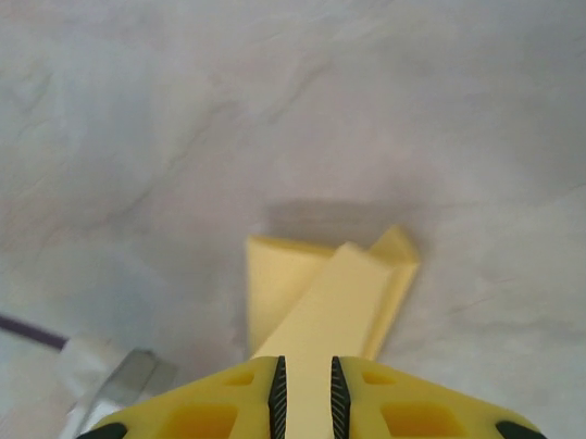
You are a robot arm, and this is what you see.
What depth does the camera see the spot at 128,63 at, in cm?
I'd estimate 25.7 centimeters.
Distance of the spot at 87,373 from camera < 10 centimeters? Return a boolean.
False
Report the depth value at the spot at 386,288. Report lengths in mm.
Looks like 155 millimeters.
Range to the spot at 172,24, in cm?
It's about 22.7 centimeters away.
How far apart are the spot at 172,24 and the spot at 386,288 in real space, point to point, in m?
Estimated: 0.178 meters.
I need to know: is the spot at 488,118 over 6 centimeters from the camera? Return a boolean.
True
